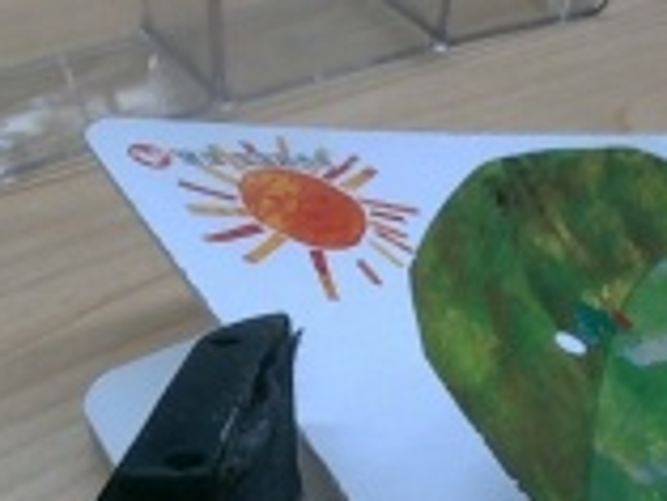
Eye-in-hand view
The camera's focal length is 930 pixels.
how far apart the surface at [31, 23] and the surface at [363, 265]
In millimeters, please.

About 190 mm

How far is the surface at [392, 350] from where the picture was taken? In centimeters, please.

About 14.7 cm

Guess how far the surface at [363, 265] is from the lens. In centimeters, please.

About 16.7 cm

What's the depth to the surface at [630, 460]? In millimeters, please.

About 134 mm

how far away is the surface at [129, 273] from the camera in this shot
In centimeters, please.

About 22.7 cm

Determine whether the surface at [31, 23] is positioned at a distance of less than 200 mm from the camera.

No

